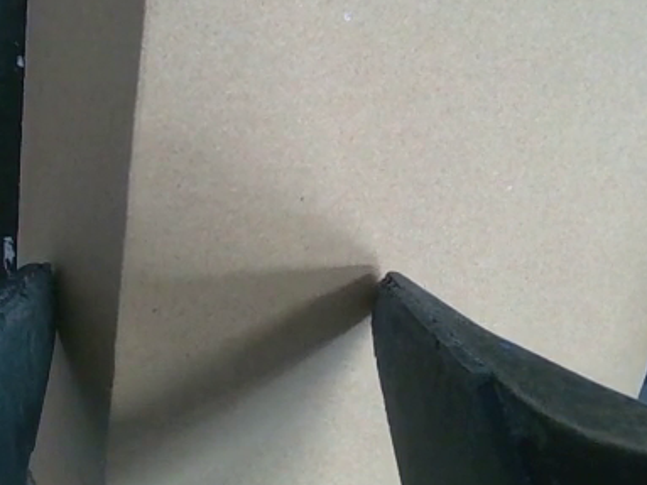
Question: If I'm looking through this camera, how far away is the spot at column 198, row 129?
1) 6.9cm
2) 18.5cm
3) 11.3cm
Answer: 3

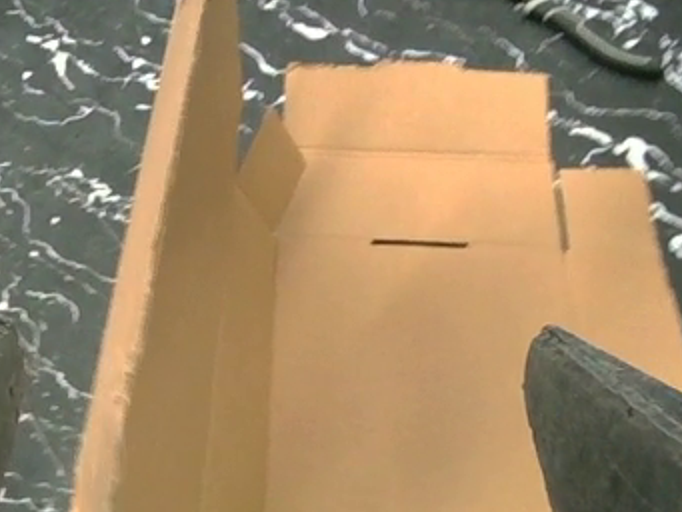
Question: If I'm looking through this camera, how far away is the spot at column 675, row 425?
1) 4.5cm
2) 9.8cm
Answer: 2

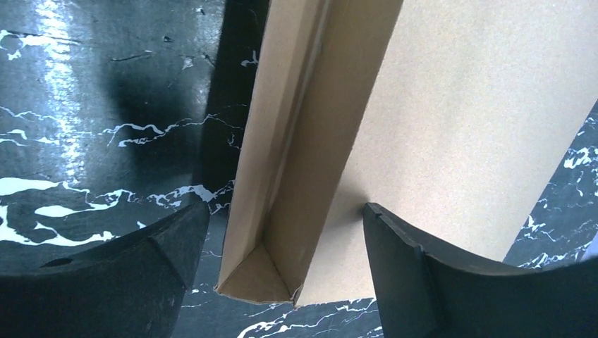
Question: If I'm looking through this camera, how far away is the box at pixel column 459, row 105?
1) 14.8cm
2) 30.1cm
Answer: 1

